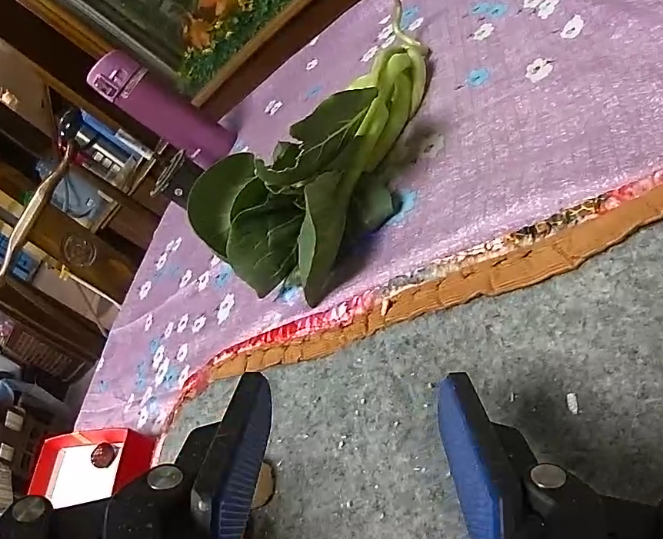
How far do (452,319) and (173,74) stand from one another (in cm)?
157.0

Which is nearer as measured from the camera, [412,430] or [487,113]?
[412,430]

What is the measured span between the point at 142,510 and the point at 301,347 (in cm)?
17.8

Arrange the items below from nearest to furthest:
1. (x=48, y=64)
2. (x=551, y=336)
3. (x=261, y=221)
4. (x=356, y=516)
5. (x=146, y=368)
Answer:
(x=551, y=336) < (x=356, y=516) < (x=261, y=221) < (x=146, y=368) < (x=48, y=64)

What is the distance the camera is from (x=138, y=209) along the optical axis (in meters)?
1.179

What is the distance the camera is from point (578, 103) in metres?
0.201

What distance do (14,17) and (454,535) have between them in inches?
78.19

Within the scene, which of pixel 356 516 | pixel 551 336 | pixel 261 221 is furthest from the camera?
pixel 261 221

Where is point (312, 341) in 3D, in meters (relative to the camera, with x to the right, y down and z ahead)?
(-0.010, 0.037, 0.243)

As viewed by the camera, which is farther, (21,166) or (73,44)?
(21,166)

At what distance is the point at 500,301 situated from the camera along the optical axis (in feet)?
0.558

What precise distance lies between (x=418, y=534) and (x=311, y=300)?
139 millimetres

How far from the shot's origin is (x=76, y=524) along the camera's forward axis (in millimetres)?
69

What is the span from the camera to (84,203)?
1.819m

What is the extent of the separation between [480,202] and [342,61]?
345mm

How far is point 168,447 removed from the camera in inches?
11.53

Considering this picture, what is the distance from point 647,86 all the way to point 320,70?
419mm

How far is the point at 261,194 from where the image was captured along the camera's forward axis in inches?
10.80

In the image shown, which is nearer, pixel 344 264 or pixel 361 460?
pixel 361 460

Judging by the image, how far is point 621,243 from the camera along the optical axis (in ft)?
0.455

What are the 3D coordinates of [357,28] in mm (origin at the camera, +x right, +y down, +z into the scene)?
(29, -289, 516)

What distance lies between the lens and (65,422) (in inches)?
121.59

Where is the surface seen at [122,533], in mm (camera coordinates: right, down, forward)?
(-34, 42, 63)
